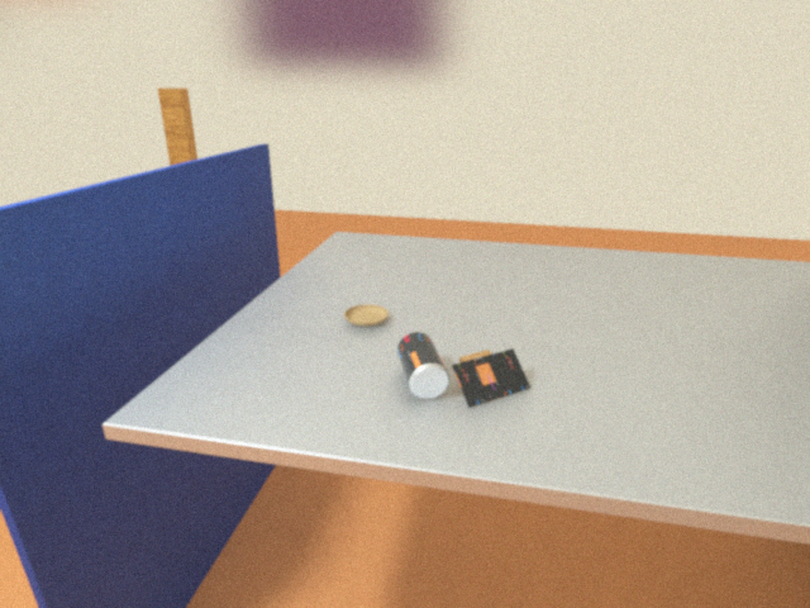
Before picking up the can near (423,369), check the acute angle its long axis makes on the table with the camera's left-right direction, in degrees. 79°.
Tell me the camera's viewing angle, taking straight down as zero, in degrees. 67°.
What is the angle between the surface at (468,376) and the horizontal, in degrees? 42°.
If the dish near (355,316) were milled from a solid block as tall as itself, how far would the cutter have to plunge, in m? 0.012 m.
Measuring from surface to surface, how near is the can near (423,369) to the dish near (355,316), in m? 0.159 m.
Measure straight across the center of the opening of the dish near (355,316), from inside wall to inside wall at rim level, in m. 0.091 m.
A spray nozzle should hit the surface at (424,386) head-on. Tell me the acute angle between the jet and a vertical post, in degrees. 90°.
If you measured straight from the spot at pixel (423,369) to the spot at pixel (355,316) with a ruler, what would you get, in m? 0.354 m.
